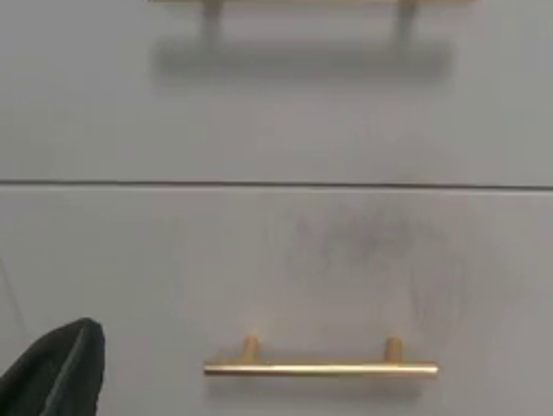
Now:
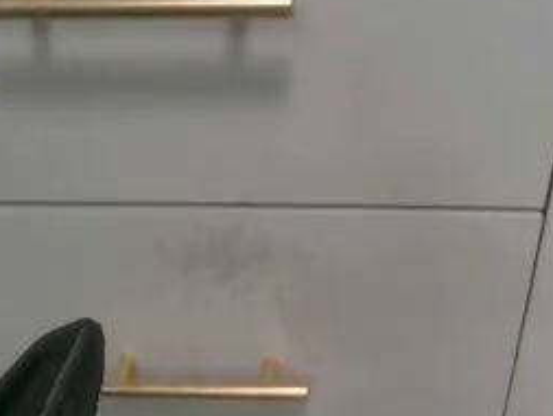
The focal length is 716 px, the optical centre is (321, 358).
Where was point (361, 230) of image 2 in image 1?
[499, 213]
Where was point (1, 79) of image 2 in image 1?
[164, 60]
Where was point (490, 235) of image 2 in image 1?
out of view
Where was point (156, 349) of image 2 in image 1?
[281, 328]
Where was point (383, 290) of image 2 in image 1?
[511, 272]
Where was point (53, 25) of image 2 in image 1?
[226, 5]
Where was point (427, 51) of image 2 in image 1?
out of view
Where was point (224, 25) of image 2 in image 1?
[394, 7]
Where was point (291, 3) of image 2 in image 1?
out of view
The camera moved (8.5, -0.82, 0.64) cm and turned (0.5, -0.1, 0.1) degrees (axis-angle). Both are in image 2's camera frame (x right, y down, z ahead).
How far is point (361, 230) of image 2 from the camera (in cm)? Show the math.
Match in image 1: (499, 213)
Lens distortion: small
Corrected for the turn = (499, 213) rotated by (-0.5, 0.1, -0.1) degrees = (500, 219)
Shift in x = 500 − 361 = 139 px
Pixels from centre = 500 − 321 = 179 px
Depth = (focal length × move right − pixels from centre × move ahead) ÷ shift = (716 × 8.5 − 179 × 0.64) ÷ 139 = (6086 − 114.56) ÷ 139 = 5971.44 ÷ 139 = 43.0 cm
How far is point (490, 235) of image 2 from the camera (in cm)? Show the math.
Match in image 1: out of view, so can't triangulate
Depth ≈ 43.2 cm
